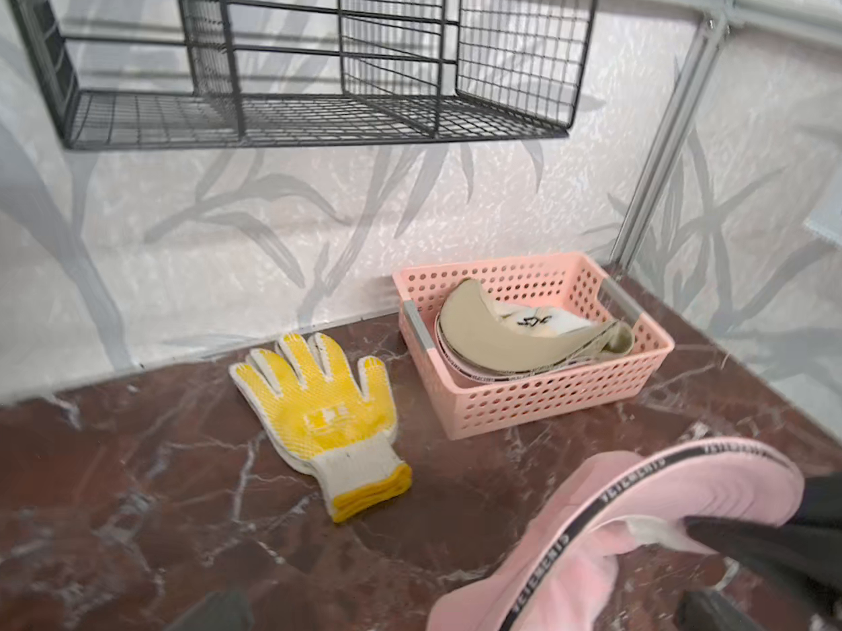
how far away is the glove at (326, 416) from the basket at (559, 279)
Roughly 39.4 cm.
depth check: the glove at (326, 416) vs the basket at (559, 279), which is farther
The basket.
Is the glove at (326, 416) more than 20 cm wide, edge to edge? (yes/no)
No.
